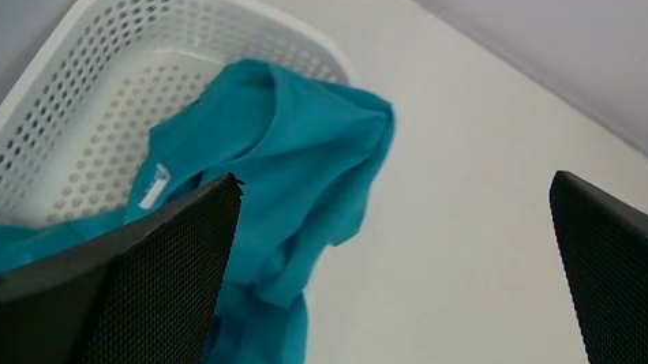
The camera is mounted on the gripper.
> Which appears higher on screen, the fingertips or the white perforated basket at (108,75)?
The white perforated basket at (108,75) is higher in the picture.
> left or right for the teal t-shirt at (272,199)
Left for the teal t-shirt at (272,199).
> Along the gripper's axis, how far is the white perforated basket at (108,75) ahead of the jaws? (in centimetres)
24.9 cm from the fingertips.
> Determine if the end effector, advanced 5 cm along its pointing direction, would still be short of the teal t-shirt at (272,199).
yes
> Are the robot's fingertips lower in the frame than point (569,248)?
No.
